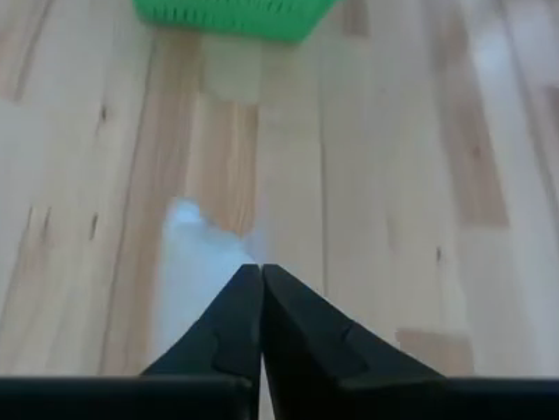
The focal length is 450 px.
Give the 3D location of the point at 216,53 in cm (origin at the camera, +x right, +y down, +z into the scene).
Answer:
(-4.6, -11.4, 32.6)

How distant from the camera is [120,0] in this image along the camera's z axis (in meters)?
0.323

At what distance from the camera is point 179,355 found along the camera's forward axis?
6.2 cm

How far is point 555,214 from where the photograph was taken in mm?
342

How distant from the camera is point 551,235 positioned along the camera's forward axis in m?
0.333

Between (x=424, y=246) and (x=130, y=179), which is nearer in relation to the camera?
(x=130, y=179)

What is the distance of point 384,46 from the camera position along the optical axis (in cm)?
37.1

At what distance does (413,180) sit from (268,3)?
0.155 meters

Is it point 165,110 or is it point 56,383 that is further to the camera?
point 165,110

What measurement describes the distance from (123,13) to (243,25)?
8.9cm

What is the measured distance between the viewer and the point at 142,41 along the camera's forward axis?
31.3 centimetres

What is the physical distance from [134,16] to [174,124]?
99 millimetres

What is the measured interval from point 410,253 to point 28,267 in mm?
228

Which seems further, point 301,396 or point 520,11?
point 520,11

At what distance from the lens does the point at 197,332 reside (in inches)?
2.72

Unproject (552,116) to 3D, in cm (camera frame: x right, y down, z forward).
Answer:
(21.5, -7.4, 38.5)

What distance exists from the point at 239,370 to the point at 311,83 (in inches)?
11.86

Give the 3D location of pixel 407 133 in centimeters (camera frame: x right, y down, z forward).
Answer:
(9.1, -5.5, 33.9)

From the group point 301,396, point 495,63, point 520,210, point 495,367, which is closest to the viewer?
point 301,396

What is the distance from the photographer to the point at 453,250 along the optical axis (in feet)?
1.009

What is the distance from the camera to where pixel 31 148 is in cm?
25.9

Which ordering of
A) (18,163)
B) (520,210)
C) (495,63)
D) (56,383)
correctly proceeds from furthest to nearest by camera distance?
(495,63)
(520,210)
(18,163)
(56,383)

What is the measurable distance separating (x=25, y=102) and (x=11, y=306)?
13.1 cm
